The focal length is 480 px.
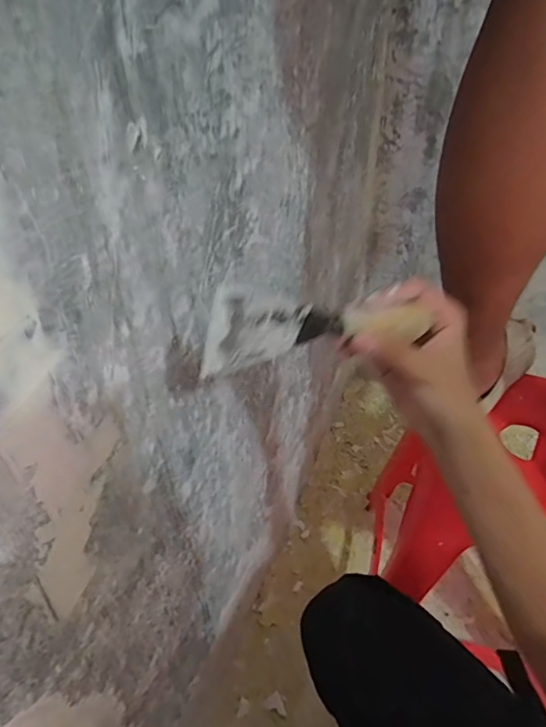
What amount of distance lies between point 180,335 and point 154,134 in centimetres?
15.8

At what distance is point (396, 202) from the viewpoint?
3.243 feet

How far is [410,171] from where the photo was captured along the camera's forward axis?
0.937 metres

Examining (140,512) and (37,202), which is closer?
(37,202)

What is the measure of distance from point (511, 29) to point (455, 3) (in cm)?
50.5

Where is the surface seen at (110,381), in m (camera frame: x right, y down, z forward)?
(-0.114, 0.013, 0.339)

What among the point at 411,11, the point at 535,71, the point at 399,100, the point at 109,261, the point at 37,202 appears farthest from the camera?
the point at 399,100

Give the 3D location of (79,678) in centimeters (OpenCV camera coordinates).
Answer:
(-16.0, 26.1, 39.9)

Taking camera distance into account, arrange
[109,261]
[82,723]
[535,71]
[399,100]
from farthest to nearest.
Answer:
[399,100] > [82,723] > [535,71] > [109,261]

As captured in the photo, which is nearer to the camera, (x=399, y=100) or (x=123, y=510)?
(x=123, y=510)

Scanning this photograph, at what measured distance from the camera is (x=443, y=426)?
37.3 centimetres

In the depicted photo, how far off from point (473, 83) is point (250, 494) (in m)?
0.593

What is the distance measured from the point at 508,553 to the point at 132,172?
39.7 cm

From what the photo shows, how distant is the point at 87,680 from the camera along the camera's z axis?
411 millimetres

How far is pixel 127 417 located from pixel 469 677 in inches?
19.48

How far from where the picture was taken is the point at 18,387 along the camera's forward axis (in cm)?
26.2

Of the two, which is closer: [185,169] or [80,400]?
[80,400]

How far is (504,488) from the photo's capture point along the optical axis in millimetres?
380

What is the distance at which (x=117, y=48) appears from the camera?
0.885 feet

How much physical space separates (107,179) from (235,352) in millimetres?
132

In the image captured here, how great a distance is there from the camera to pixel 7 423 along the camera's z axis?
26.0cm

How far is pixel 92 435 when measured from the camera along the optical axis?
13.09 inches

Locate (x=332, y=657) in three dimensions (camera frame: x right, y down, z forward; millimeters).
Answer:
(71, 355, 582)
